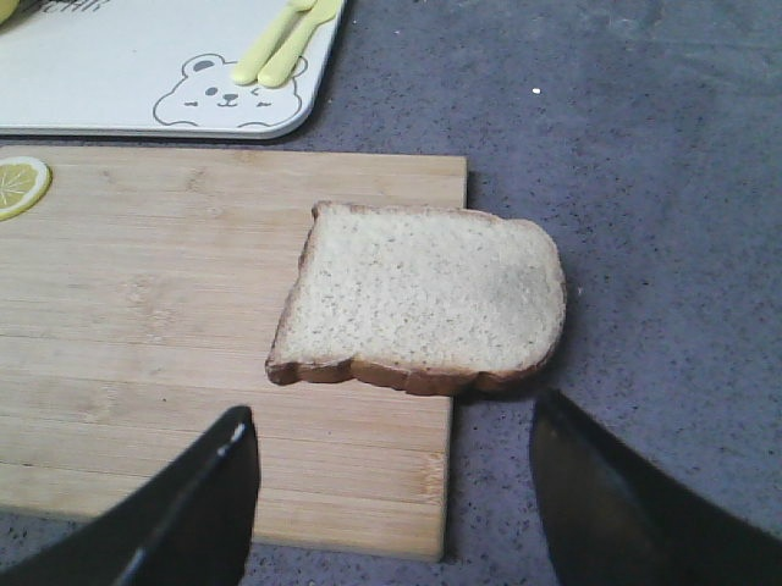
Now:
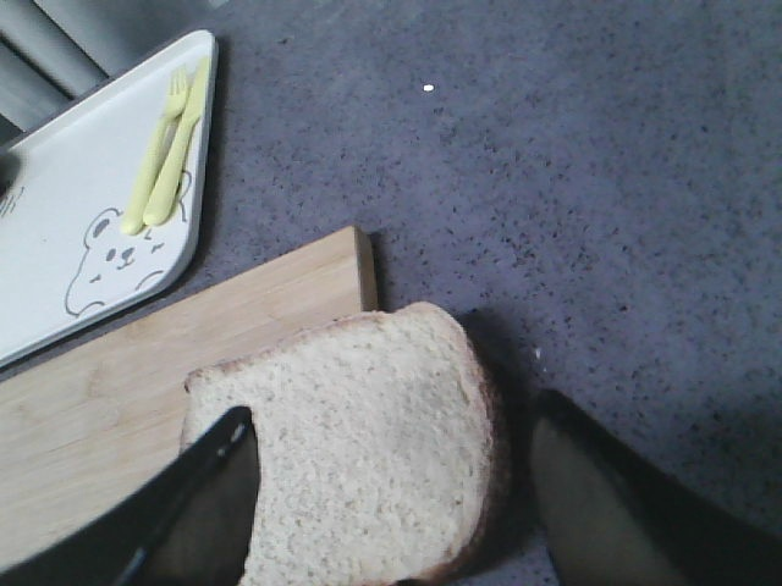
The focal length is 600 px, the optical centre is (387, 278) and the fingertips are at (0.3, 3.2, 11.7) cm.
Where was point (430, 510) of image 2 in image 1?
[510, 340]
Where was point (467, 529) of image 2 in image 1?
[536, 357]
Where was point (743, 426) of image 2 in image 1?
[702, 370]
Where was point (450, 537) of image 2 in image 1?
[522, 358]
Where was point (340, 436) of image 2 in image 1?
[448, 280]
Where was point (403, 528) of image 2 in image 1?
[489, 345]
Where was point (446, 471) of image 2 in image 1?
[527, 323]
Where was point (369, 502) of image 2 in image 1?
[466, 324]
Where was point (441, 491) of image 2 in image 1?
[521, 332]
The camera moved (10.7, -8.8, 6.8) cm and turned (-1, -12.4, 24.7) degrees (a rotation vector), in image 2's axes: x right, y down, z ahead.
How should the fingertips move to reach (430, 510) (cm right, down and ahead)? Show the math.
In image 1: (510, 340)
Lens distortion: small
Without the rotation = (510, 340) rotated by (1, 12.4, -24.7) degrees = (664, 244)
Shift in y = 244 − 510 = -266 px
Pixels from centre = 244 − 278 = -34 px
Depth = (focal length × move down − pixels from centre × move ahead) / shift = (600 × (-8.8) − (-34) × 6.8) / (-266) = (-5280 − (-231.2)) / (-266) = -5048.8 / (-266) = 19.0 cm
Right of the camera = (x − centre x) × depth / focal length = (430 − 387) × 19.0 / 600 = 1.4 cm
Down from the camera = (y − centre y) × depth / focal length = (510 − 278) × 19.0 / 600 = 7.3 cm
Offset = (right, down, depth) − fingertips = (1.4, 7.3, 19.0) − (0.3, 3.2, 11.7) = (1.1, 4.1, 7.3) cm
If I closed now, would that point be between the fingertips? no
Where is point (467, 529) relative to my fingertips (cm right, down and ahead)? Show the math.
In image 1: (536, 357)
Lens distortion: small
Without the rotation = (536, 357) rotated by (1, 12.4, -24.7) degrees = (699, 248)
Shift in y = 248 − 529 = -281 px
Pixels from centre = 248 − 278 = -30 px
Depth = (focal length × move down − pixels from centre × move ahead) / shift = (600 × (-8.8) − (-30) × 6.8) / (-281) = (-5280 − (-204)) / (-281) = -5076 / (-281) = 18.1 cm
Right of the camera = (x − centre x) × depth / focal length = (467 − 387) × 18.1 / 600 = 2.4 cm
Down from the camera = (y − centre y) × depth / focal length = (529 − 278) × 18.1 / 600 = 7.6 cm
Offset = (right, down, depth) − fingertips = (2.4, 7.6, 18.1) − (0.3, 3.2, 11.7) = (2.1, 4.4, 6.4) cm
If I closed now, would that point be between the fingertips? no
